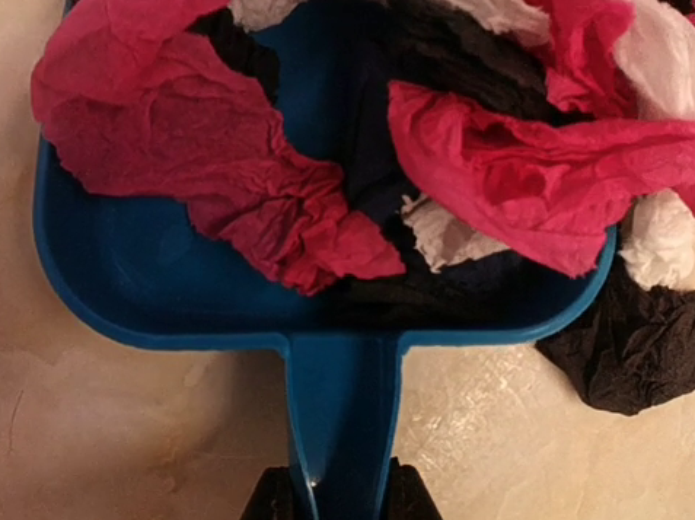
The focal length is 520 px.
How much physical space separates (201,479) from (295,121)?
0.082m

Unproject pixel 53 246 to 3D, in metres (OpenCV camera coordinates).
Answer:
(-0.053, -0.002, 0.083)

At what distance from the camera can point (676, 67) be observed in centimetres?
6.0

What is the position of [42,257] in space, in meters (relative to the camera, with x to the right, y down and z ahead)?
(-0.055, 0.000, 0.081)

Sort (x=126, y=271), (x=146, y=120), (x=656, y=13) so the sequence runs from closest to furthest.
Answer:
1. (x=656, y=13)
2. (x=146, y=120)
3. (x=126, y=271)

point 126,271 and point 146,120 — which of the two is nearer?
point 146,120

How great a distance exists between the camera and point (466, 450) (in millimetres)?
113

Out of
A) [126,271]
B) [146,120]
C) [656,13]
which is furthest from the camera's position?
[126,271]

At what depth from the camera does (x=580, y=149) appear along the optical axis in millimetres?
70

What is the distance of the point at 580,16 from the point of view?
0.063 m

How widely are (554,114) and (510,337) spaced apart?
0.128 ft

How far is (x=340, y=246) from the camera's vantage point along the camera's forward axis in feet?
0.301

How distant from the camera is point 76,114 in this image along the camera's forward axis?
7.6 centimetres

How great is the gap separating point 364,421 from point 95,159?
0.217ft

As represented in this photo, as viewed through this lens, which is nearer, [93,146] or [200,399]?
[93,146]

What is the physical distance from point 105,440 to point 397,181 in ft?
0.279

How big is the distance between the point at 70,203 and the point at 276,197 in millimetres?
41

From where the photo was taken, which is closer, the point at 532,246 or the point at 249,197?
the point at 532,246

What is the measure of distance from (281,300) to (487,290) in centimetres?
4.1

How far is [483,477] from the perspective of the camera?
113 mm

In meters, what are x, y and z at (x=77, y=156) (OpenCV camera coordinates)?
(-0.048, -0.018, 0.082)

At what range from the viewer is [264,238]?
9.5 centimetres

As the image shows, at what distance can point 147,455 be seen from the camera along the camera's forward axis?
104 mm
